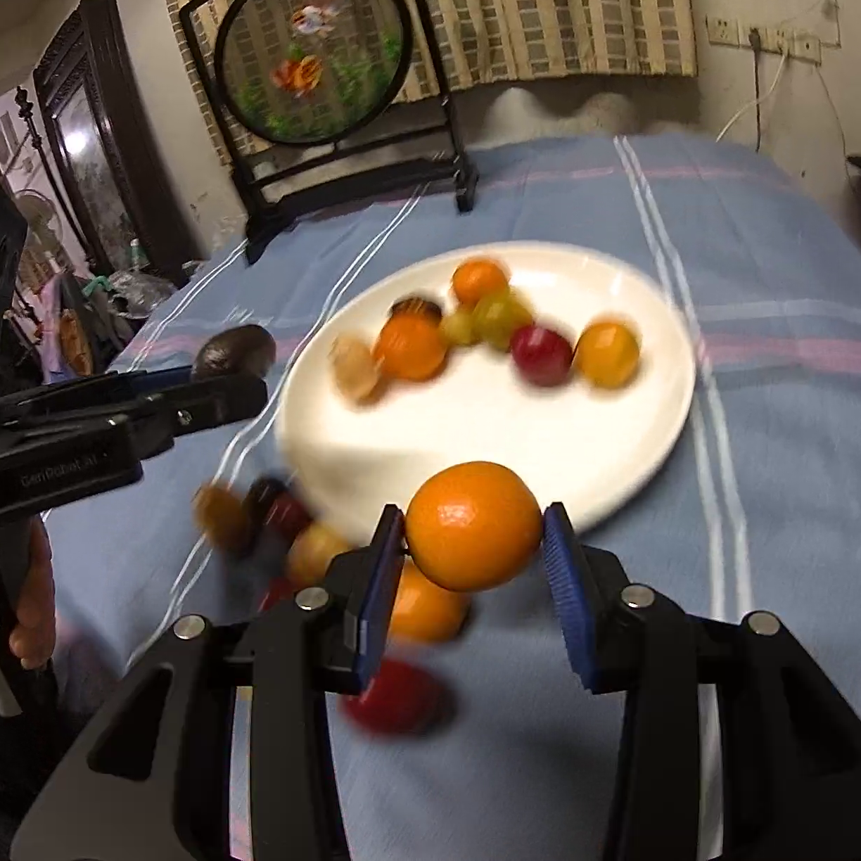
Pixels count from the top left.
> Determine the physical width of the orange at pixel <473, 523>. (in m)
~0.036 m
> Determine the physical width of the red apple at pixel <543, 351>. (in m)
~0.035 m
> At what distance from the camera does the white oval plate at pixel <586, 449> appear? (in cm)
~22.4 cm
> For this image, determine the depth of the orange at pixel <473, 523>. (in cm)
~10.6 cm
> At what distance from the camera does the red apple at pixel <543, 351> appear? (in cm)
~24.0 cm
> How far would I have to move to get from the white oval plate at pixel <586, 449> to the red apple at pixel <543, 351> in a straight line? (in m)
~0.060 m
